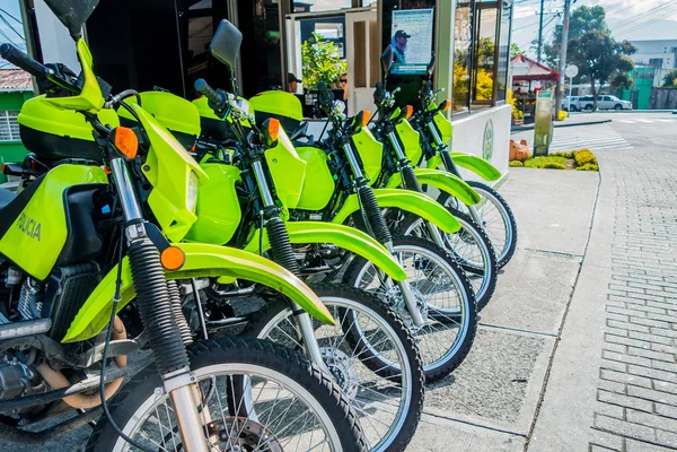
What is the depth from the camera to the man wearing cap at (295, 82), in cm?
726.2
